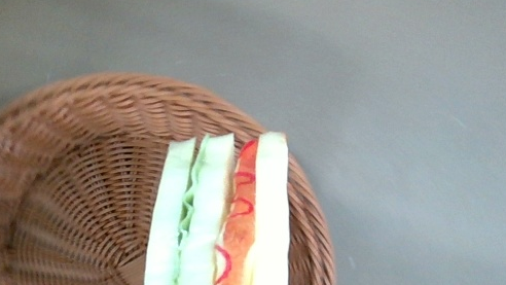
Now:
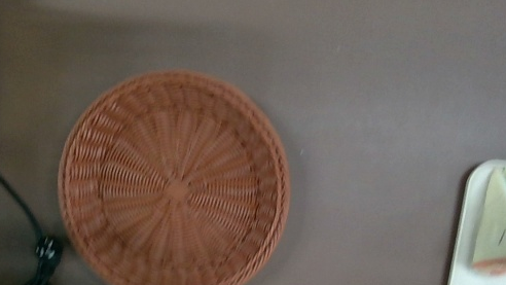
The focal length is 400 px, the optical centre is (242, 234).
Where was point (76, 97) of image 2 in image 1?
[7, 68]
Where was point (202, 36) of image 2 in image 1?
[249, 32]
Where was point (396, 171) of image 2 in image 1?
out of view
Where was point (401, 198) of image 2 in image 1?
out of view
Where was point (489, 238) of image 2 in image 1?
out of view
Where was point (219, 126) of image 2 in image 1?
hidden
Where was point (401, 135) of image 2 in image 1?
[505, 277]
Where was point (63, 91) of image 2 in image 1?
out of view
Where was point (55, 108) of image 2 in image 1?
out of view
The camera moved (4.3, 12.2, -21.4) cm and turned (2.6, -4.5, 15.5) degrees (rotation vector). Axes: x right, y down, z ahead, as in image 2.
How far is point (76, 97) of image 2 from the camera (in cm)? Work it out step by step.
Same point in image 1: (7, 68)
Lens distortion: small
Without the rotation = (7, 68) rotated by (-2.6, 4.5, -15.5) degrees = (19, 156)
Parallax in y = 156 − 97 = 59 px
Pixels from centre = 156 − 234 = -78 px
Depth = (focal length × move down − pixels from centre × move ahead) ÷ parallax = (400 × 12.2 − (-78) × (-21.4)) ÷ 59 = (4880 − 1669.2) ÷ 59 = 3210.8 ÷ 59 = 54.4 cm
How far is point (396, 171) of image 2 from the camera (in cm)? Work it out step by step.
Same point in image 1: out of view, so can't triangulate
Depth ≈ 54.7 cm
